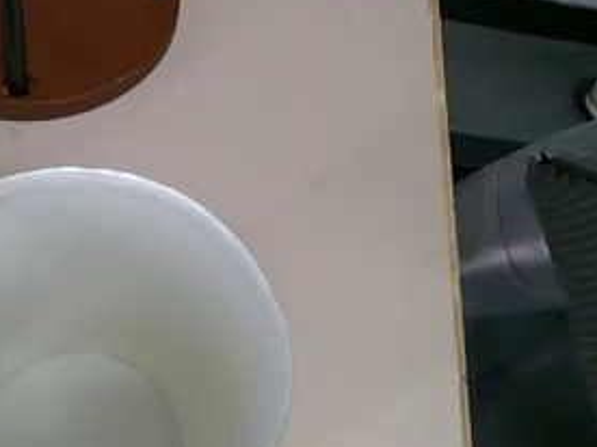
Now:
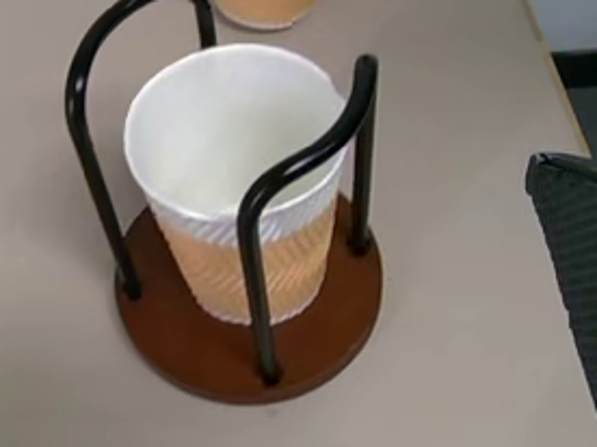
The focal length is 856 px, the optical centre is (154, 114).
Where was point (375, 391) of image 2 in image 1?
[133, 133]
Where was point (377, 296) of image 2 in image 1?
[164, 37]
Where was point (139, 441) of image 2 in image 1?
out of view
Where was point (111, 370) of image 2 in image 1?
out of view
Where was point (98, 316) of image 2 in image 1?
out of view
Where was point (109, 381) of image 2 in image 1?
out of view
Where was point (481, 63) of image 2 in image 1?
out of view
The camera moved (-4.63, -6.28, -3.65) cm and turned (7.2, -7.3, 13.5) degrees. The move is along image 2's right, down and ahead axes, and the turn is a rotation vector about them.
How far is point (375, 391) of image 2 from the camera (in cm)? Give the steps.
In image 1: (133, 133)
Lens distortion: small
Corrected for the turn = (133, 133) rotated by (-7.2, 7.3, -13.5) degrees = (260, 233)
Parallax in y = 233 − 391 = -158 px
Pixels from centre = 233 − 114 = 119 px
Depth = (focal length × move down − pixels from centre × move ahead) ÷ parallax = (856 × (-6.28) − 119 × (-3.65)) ÷ (-158) = (-5375.68 − (-434.35)) ÷ (-158) = -4941.33 ÷ (-158) = 31.3 cm
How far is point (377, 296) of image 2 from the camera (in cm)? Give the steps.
In image 1: (164, 37)
Lens distortion: small
Corrected for the turn = (164, 37) rotated by (-7.2, 7.3, -13.5) degrees = (267, 131)
Parallax in y = 131 − 296 = -165 px
Pixels from centre = 131 − 114 = 17 px
Depth = (focal length × move down − pixels from centre × move ahead) ÷ parallax = (856 × (-6.28) − 17 × (-3.65)) ÷ (-165) = (-5375.68 − (-62.05)) ÷ (-165) = -5313.63 ÷ (-165) = 32.2 cm
